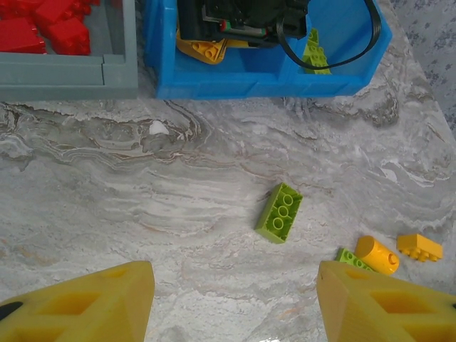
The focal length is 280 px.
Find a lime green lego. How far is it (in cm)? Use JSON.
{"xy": [279, 212], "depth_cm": 32.8}
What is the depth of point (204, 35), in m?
0.23
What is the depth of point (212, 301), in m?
0.28
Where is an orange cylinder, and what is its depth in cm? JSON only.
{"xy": [376, 255], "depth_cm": 34.2}
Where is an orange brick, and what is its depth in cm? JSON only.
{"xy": [419, 246], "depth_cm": 36.9}
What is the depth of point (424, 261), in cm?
39.3
